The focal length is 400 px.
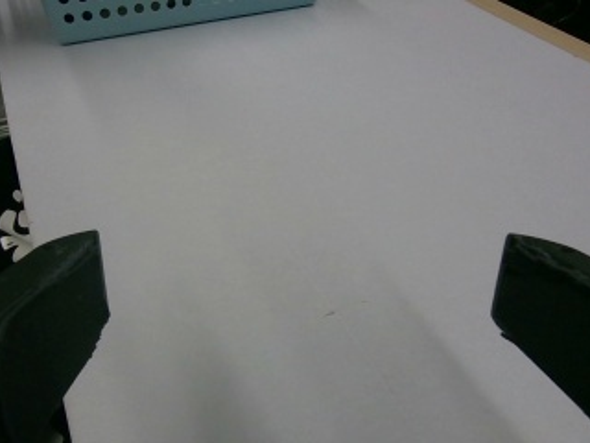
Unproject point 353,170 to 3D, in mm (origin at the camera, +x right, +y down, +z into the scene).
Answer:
(37, -33, 263)

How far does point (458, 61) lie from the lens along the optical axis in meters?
0.380

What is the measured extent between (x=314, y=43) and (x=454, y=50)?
0.136 metres

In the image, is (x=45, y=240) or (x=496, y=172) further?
(x=496, y=172)

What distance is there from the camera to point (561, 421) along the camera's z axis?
0.171 metres

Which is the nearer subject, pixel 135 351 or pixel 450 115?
pixel 135 351

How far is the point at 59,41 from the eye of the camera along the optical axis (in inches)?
13.40

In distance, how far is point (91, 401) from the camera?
154mm

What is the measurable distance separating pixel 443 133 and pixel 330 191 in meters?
0.110

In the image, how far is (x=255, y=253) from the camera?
21.1 cm

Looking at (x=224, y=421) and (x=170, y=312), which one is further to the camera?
(x=170, y=312)

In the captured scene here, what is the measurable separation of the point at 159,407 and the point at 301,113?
220 mm

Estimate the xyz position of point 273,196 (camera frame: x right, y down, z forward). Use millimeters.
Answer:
(-13, -15, 240)

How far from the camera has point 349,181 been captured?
255 millimetres

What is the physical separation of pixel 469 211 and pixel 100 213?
216mm

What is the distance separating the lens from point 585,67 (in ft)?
1.289

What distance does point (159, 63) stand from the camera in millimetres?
333
